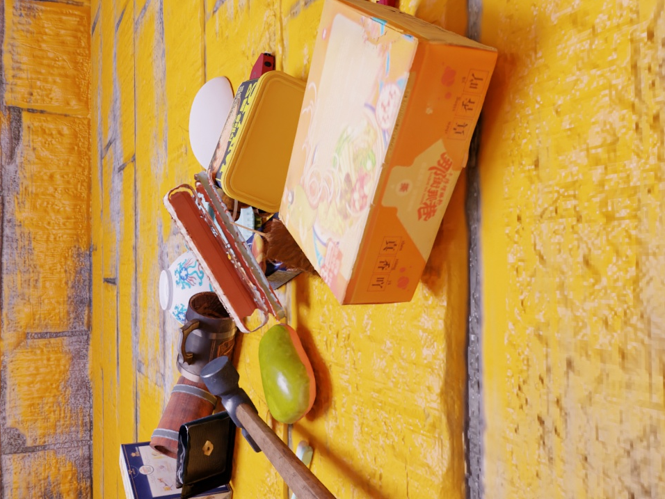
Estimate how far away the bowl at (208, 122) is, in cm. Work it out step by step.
Edge pixels: (224, 76), (194, 156)
Real size: about 13.2 cm
Size in pixels = sqrt((224 - 194)^2 + (156 - 76)^2) = 85 px
Focal length: about 640 px
Depth = focal length * real size / size in pixels = 640 * 13.2 / 85 = 99.4 cm
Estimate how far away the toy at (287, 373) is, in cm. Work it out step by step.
Edge pixels: (276, 324), (297, 421)
Real size: about 10.8 cm
Size in pixels = sqrt((297 - 276)^2 + (421 - 324)^2) = 99 px
Depth = focal length * real size / size in pixels = 640 * 10.8 / 99 = 69.8 cm
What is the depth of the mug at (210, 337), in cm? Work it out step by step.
Edge pixels: (212, 291), (197, 382)
Real size: about 13.0 cm
Size in pixels = sqrt((212 - 197)^2 + (382 - 291)^2) = 92 px
Depth = focal length * real size / size in pixels = 640 * 13.0 / 92 = 90.4 cm
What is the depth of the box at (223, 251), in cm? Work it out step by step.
Edge pixels: (182, 184), (264, 324)
Real size: about 17.8 cm
Size in pixels = sqrt((264 - 182)^2 + (324 - 184)^2) = 162 px
Depth = focal length * real size / size in pixels = 640 * 17.8 / 162 = 70.3 cm
